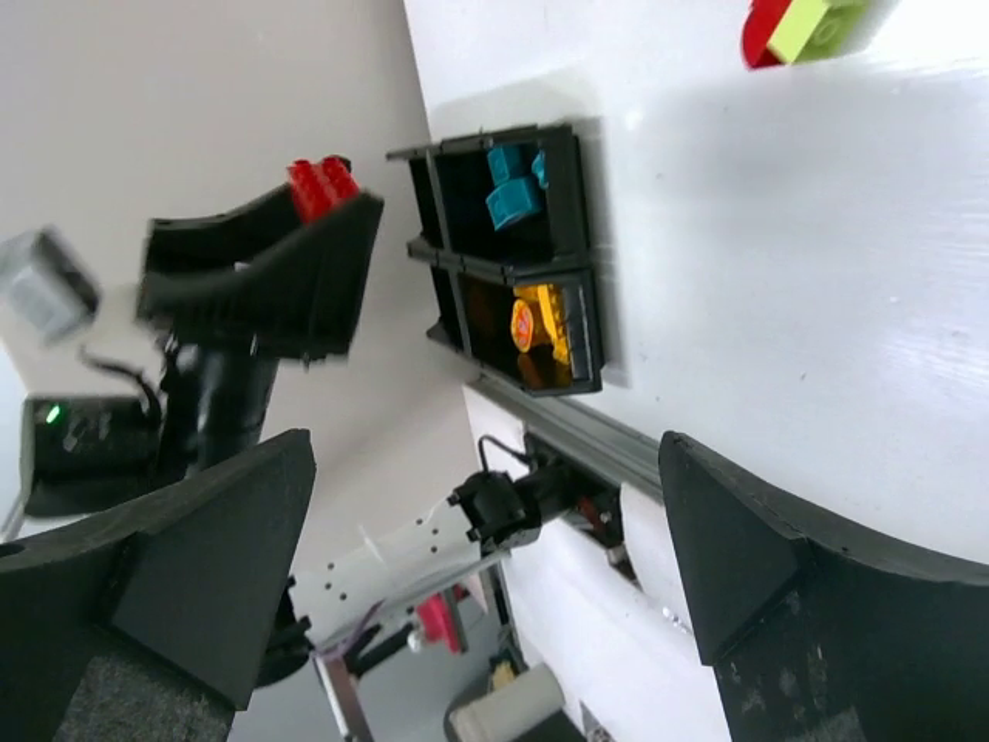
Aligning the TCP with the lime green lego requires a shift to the right.
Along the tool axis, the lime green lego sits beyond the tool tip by 9.1 inches.
